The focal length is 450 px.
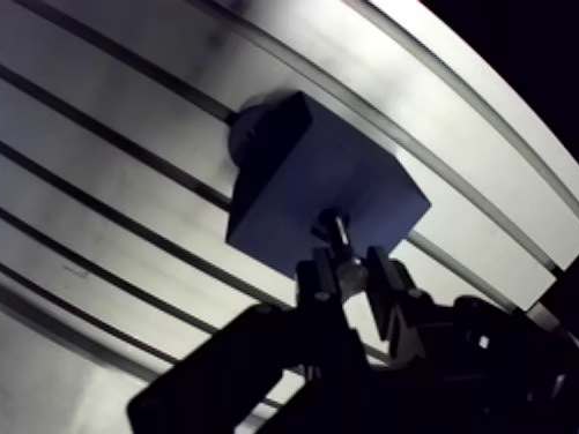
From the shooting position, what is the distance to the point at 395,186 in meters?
0.21

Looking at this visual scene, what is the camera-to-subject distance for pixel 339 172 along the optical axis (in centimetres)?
20.3

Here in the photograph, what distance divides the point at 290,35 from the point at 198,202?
4.76 inches

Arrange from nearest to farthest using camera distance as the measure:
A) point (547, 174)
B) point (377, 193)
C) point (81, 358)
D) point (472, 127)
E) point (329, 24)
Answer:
point (377, 193) → point (329, 24) → point (472, 127) → point (547, 174) → point (81, 358)

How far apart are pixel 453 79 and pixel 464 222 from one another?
102 mm

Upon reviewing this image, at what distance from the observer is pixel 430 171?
282mm

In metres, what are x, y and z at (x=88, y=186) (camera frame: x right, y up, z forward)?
(-0.133, 0.021, 0.273)

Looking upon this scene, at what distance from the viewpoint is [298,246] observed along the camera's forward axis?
0.22 meters

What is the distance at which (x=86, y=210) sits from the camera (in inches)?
11.08

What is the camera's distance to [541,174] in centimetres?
29.0

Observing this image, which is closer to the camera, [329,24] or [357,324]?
[329,24]

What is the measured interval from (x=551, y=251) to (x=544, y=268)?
18mm

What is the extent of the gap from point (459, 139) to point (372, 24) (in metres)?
0.09

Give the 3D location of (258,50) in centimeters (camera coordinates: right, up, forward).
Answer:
(-1.7, 9.6, 24.1)

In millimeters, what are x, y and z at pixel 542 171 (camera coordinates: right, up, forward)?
(191, 35, 294)

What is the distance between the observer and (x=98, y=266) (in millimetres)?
302

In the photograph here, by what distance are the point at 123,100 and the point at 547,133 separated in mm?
284

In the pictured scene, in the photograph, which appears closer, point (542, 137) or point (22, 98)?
point (22, 98)

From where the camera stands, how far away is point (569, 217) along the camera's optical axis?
1.001 feet

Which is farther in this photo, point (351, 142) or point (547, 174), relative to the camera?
point (547, 174)

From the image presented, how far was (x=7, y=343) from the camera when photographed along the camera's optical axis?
31.9 cm

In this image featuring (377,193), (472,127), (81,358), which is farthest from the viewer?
(81,358)

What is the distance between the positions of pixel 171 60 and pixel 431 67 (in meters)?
0.16
